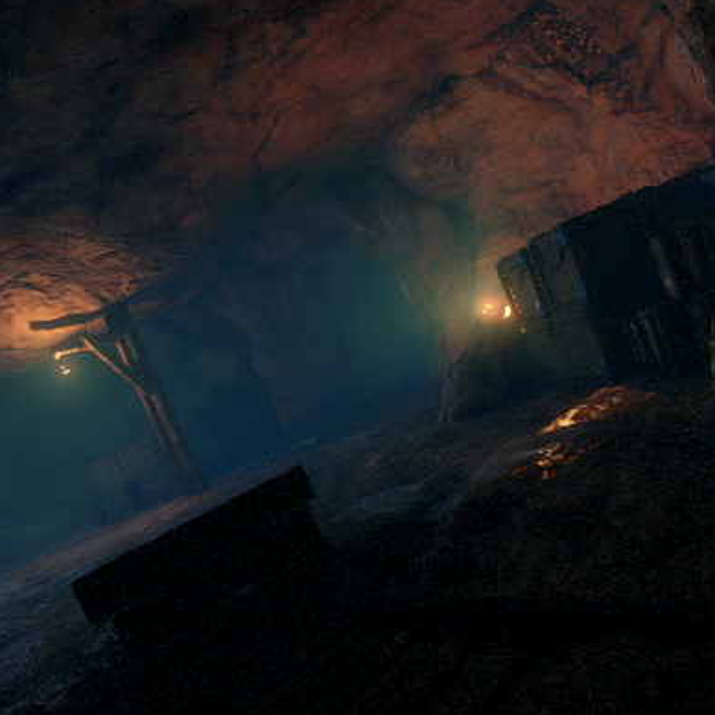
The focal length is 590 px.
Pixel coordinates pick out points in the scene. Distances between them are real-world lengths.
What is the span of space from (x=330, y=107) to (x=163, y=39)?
3.63 m

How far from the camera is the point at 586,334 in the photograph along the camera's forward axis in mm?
6312

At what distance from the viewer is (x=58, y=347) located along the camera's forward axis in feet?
45.1

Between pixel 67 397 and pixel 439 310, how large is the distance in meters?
13.4

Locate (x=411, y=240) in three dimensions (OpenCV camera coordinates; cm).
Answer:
(130, -258, 1346)

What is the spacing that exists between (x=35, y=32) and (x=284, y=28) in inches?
93.7

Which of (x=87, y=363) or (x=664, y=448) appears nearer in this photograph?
(x=664, y=448)

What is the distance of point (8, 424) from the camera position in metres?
19.9

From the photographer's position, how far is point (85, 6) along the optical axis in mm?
5534

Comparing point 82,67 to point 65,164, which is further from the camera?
point 65,164

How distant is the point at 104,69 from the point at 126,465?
1253 cm

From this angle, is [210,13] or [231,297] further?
[231,297]

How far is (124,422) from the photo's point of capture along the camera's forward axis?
839 inches

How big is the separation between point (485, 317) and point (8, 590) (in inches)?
359

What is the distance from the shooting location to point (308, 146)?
10556mm

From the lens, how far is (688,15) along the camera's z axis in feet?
10.4

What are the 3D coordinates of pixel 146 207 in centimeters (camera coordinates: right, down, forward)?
(-307, -220, 963)

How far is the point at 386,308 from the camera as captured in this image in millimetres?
21214

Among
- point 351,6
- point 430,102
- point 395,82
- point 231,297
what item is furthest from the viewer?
point 231,297

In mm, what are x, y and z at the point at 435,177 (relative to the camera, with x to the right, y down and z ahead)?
(1658, -3581, 12142)

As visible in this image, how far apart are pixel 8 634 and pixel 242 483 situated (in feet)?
19.8

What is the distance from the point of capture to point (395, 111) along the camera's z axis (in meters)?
10.7

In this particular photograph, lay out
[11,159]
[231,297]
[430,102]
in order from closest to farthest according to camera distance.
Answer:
[11,159] < [430,102] < [231,297]
